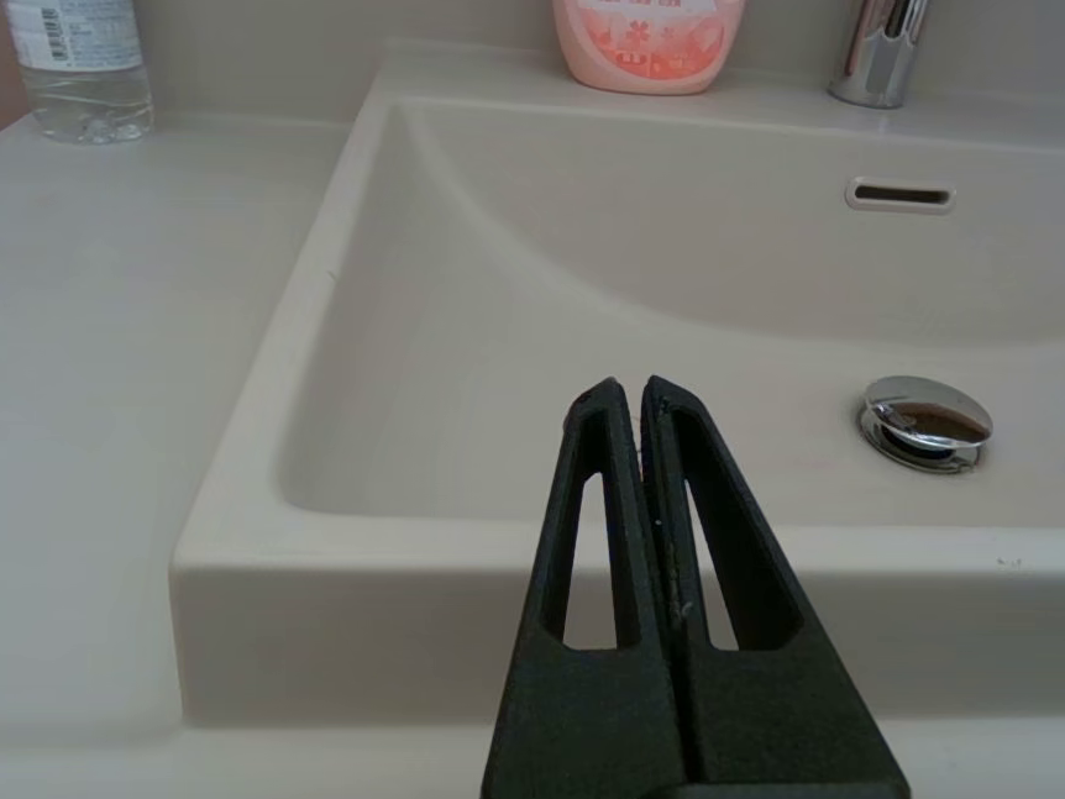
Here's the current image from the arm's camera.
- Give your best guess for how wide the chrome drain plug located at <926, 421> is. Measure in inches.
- 2.7 inches
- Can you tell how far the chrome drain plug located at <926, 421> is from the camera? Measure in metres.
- 0.432 metres
